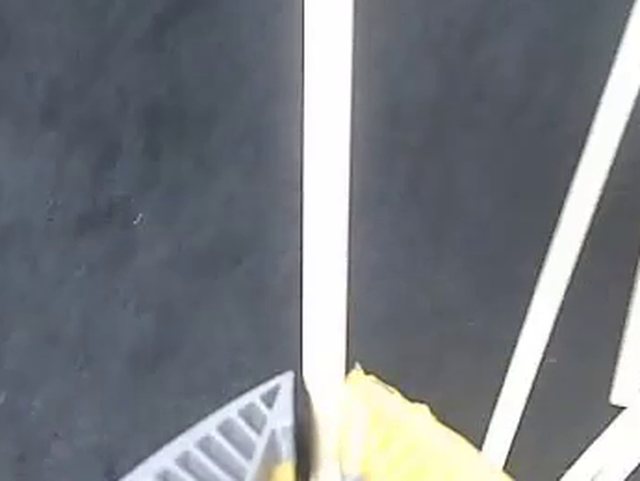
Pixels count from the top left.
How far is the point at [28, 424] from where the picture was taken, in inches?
~9.3 inches.
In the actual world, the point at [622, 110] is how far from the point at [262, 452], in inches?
~6.1 inches.
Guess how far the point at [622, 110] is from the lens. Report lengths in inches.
~8.8 inches.
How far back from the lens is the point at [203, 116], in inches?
~8.9 inches.
